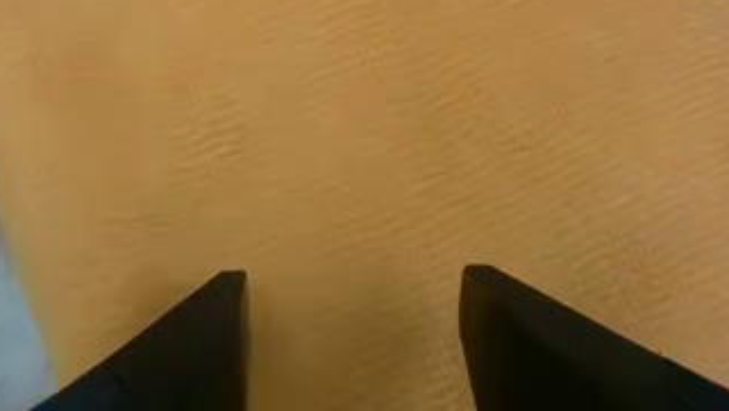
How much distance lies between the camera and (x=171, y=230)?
11.7 centimetres

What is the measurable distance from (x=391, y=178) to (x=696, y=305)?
0.06 m

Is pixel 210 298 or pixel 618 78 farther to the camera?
pixel 618 78

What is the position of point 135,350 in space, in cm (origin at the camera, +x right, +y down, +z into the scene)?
(-2.4, 1.5, 7.6)

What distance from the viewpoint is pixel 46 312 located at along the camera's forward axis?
4.42 inches

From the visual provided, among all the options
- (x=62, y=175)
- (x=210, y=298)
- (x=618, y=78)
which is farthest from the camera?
(x=618, y=78)

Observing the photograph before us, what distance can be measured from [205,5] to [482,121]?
0.173 ft

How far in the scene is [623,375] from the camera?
7.4cm

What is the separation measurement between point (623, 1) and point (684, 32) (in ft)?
0.04

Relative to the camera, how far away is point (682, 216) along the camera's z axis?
5.29 inches

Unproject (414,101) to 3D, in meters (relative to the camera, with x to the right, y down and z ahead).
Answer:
(0.008, -0.018, 0.129)

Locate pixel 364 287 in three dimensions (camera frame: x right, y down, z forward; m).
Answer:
(0.000, 0.013, 0.121)

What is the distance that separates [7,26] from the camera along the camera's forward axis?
0.395 feet

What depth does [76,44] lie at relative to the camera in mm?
122

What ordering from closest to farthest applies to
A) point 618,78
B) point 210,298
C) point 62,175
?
point 210,298 < point 62,175 < point 618,78

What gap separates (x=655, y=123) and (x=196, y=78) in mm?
82

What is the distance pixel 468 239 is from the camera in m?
0.13

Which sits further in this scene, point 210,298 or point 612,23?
point 612,23

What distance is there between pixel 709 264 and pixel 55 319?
110 millimetres

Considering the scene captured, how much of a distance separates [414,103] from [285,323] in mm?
44

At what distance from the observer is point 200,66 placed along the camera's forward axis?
12.4cm

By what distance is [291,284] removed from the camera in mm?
119
